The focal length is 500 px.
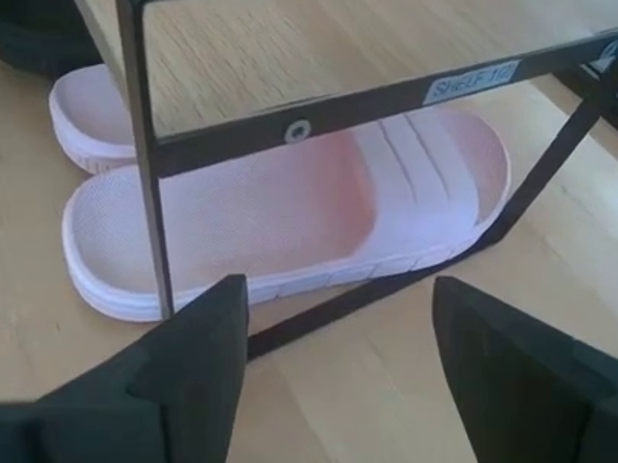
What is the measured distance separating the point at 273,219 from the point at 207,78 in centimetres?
15.7

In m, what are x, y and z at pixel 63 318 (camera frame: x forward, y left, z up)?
(0.225, 0.111, -0.039)

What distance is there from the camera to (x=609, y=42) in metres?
0.142

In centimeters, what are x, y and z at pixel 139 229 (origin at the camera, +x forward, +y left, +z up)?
(23.3, 7.9, 0.1)

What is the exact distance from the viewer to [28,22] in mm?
296

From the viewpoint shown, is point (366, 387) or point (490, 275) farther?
point (490, 275)

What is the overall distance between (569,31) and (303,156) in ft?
0.514

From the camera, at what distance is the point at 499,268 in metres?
0.289

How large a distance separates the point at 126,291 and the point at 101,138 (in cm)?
9.4

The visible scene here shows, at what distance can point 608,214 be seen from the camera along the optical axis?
1.089ft

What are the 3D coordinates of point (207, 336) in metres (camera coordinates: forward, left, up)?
(0.074, 0.015, -0.016)

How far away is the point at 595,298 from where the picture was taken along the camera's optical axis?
289 millimetres

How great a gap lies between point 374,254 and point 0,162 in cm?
20.6

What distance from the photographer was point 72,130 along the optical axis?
0.828 ft

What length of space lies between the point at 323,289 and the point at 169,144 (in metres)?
0.176

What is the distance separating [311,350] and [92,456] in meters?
0.202

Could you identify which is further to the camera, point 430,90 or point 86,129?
point 86,129

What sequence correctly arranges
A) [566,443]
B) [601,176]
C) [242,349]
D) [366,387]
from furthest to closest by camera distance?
[601,176] > [366,387] > [242,349] > [566,443]

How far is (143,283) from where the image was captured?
221 millimetres

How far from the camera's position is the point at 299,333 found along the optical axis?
0.242 m

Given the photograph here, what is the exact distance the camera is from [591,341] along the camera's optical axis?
27.1cm

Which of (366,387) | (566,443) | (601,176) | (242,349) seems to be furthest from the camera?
(601,176)

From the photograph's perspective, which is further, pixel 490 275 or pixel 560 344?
pixel 490 275
